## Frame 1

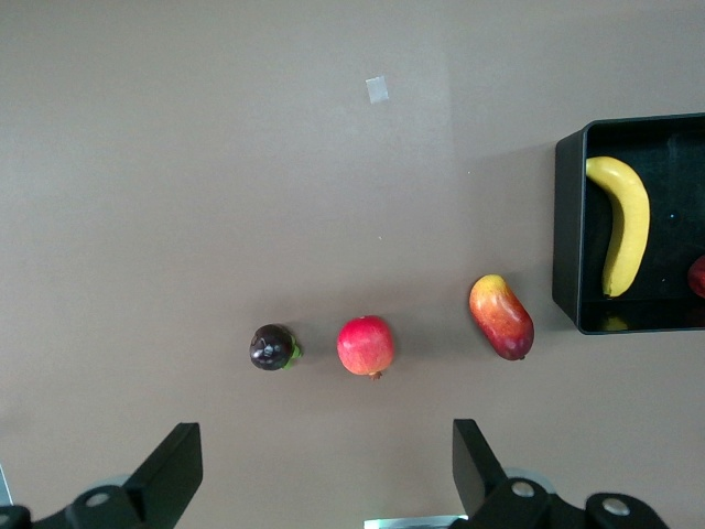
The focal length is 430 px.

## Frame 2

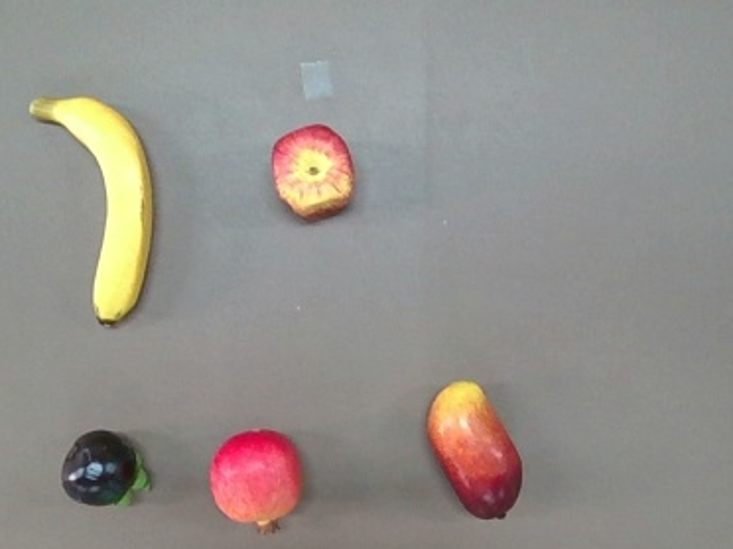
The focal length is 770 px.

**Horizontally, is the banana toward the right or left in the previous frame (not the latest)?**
right

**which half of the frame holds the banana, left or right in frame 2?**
left

